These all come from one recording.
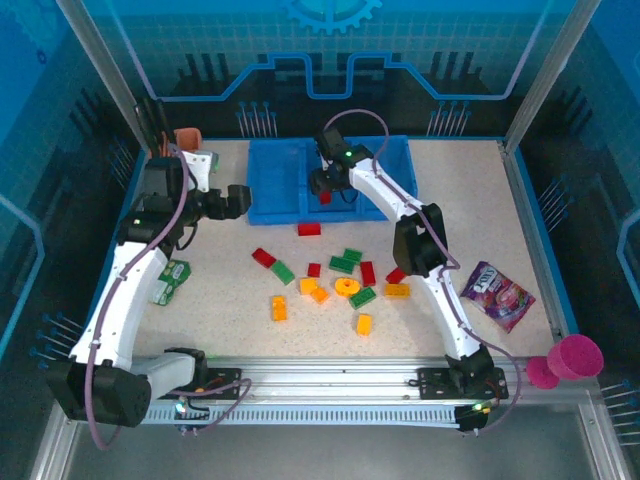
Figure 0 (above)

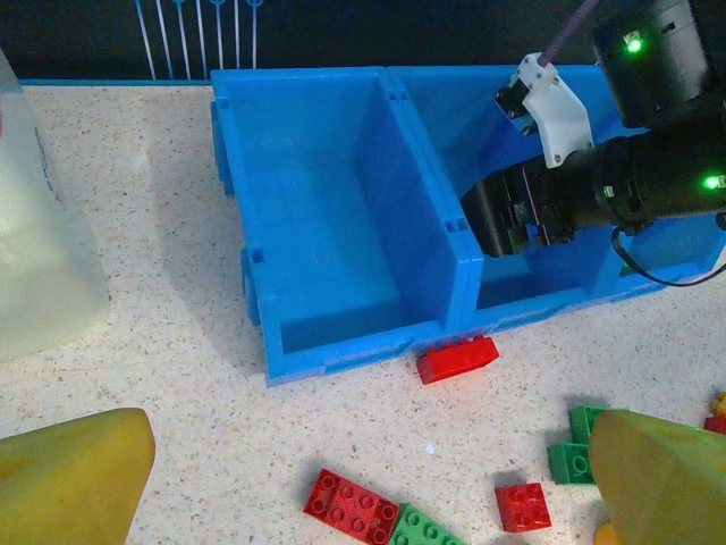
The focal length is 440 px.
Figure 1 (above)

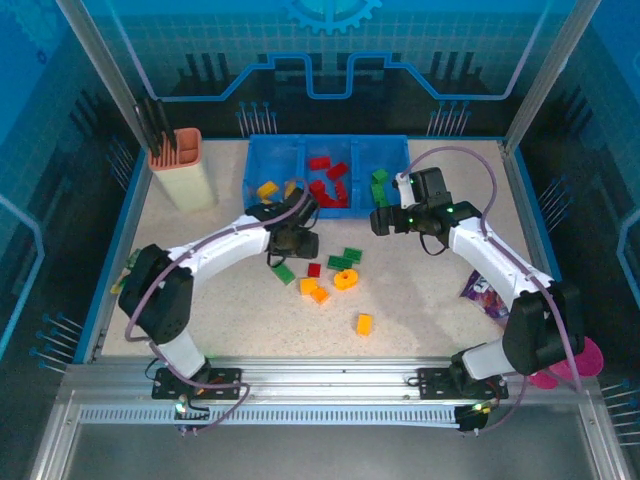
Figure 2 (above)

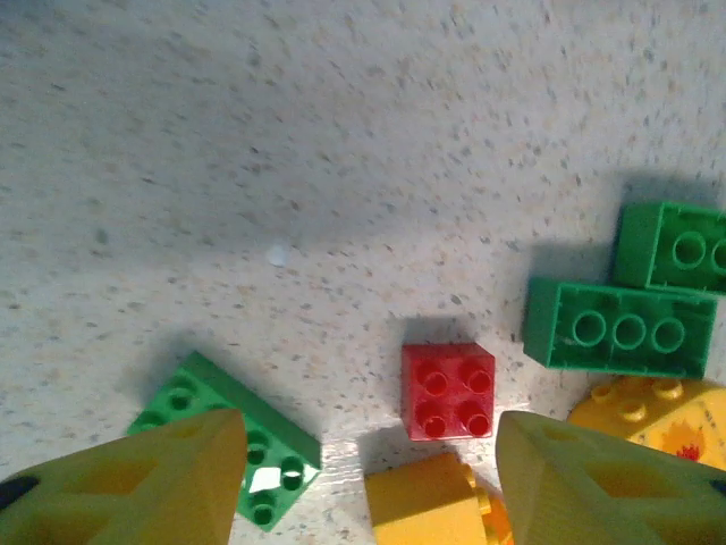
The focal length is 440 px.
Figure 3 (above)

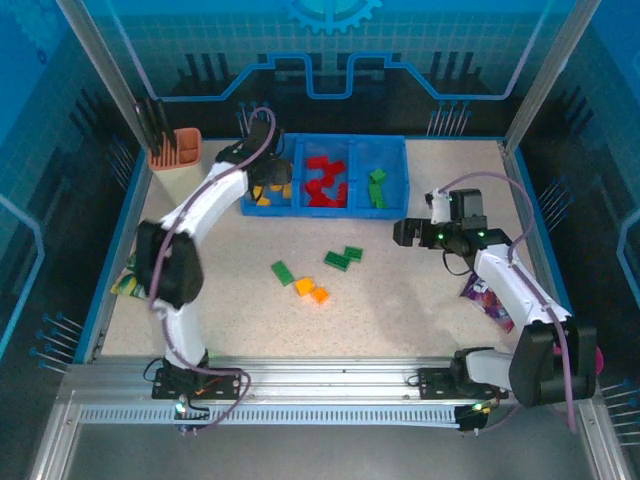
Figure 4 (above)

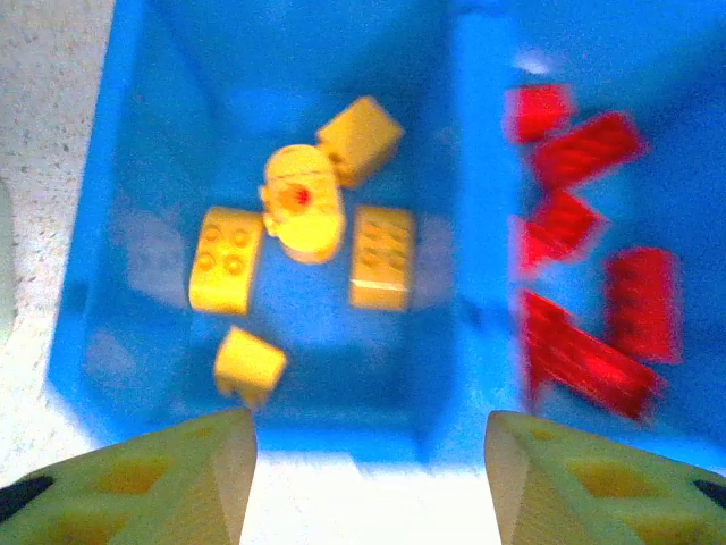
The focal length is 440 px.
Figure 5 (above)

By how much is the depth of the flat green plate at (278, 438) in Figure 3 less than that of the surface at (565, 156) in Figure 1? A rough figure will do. 6 inches
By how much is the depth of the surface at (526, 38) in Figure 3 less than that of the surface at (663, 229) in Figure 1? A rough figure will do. 12 inches
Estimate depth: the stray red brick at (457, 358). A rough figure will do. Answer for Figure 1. 15 inches
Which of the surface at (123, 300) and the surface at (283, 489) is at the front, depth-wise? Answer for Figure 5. the surface at (123, 300)
